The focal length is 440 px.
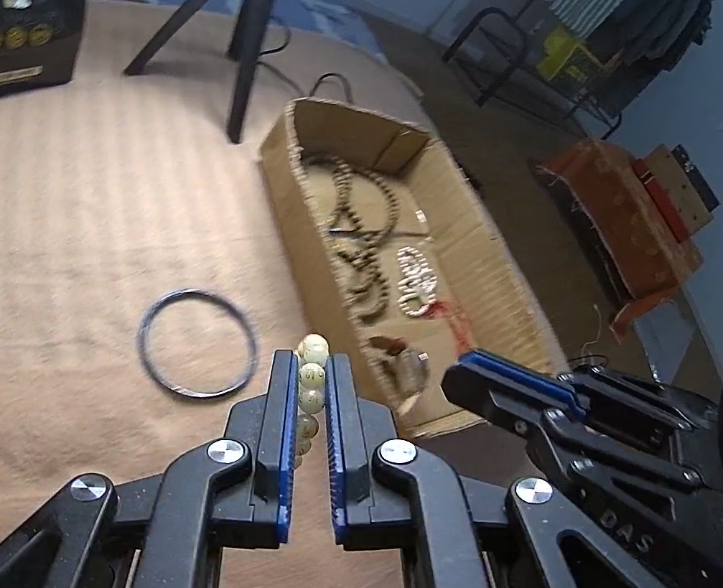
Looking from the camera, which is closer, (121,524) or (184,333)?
(121,524)

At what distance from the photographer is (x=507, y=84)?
84.58 inches

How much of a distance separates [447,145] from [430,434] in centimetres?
130.4

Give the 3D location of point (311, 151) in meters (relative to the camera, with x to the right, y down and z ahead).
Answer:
(-0.042, -0.123, 0.369)

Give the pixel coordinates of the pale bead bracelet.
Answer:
(310, 374)

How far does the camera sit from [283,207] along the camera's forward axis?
305 mm

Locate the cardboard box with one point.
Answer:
[299, 201]

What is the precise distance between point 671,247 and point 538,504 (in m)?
1.82

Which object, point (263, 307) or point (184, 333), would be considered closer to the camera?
point (184, 333)

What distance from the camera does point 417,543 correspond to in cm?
6.3

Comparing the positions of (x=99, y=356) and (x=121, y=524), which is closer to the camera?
(x=121, y=524)

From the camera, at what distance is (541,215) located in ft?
4.96

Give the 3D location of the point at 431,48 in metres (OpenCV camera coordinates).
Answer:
(0.373, -1.175, 1.897)

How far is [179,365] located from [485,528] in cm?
20.6

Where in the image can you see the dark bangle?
(197, 342)

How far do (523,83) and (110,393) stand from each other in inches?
106.25

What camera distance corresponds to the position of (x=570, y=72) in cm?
189.7

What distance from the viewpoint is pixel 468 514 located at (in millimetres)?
68

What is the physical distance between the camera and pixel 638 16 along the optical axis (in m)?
1.56

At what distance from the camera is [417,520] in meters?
0.07
